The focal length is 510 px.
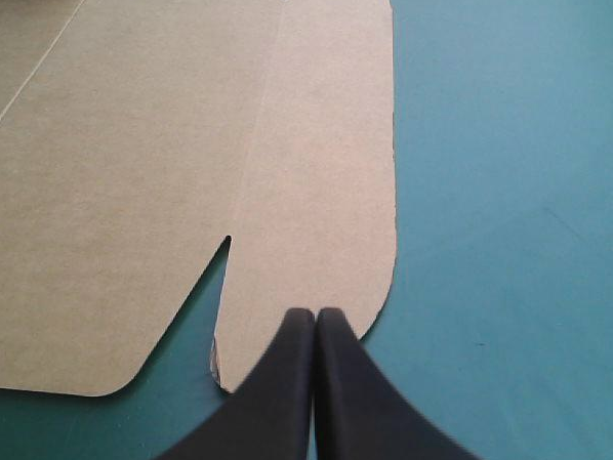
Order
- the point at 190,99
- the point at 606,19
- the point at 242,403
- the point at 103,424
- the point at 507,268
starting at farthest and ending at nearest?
1. the point at 606,19
2. the point at 190,99
3. the point at 507,268
4. the point at 103,424
5. the point at 242,403

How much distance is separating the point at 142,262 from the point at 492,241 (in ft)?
0.68

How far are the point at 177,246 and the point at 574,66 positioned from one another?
352 mm

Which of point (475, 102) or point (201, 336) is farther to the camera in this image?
point (475, 102)

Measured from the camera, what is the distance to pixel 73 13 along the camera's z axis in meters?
0.43

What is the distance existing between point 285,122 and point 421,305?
0.545 ft

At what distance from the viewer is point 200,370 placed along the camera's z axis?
0.26 metres

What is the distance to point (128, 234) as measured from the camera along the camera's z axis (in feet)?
0.98

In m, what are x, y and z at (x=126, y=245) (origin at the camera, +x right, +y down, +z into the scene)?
(-0.103, 0.009, 0.293)

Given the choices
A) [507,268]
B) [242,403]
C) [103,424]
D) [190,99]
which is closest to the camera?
[242,403]

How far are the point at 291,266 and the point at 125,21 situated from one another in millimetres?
281

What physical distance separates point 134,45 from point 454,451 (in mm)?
414

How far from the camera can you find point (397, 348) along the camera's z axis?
0.27 metres

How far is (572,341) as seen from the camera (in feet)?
0.89

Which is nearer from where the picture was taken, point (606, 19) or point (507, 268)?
point (507, 268)

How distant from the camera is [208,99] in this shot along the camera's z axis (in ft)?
1.22

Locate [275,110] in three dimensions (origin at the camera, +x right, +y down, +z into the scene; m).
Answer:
(-0.023, -0.089, 0.371)

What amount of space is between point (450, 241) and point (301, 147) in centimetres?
11.8

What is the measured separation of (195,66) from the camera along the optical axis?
1.295 feet

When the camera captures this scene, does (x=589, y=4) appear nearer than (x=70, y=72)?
No

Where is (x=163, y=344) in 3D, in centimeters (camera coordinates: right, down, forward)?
(-7.3, 5.8, 26.2)

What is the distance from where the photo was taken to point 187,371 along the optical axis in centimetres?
25.4

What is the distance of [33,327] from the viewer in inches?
10.35
